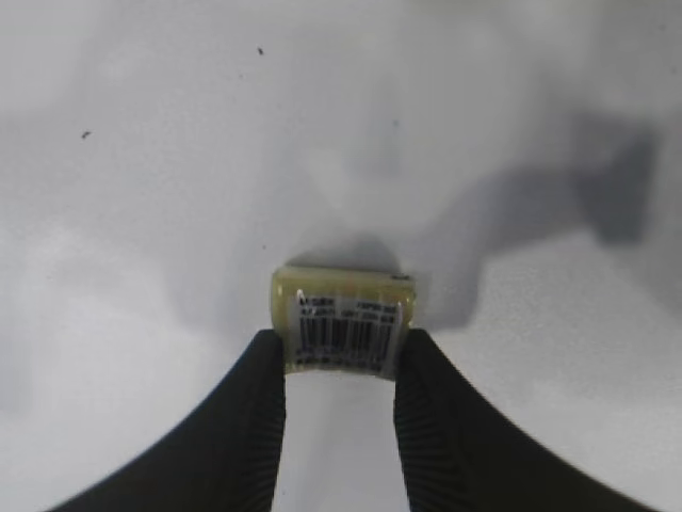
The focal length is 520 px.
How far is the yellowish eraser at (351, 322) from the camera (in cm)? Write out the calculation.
True size: about 2.9 cm
Edges: (272, 317), (408, 327)
Apparent size = sqrt((408 - 272)^2 + (327 - 317)^2) = 136 px
Depth = focal length * true size / apparent size = 520 * 2.9 / 136 = 11.1 cm
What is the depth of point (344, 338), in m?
0.113
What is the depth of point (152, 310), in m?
0.129
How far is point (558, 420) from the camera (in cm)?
13.3
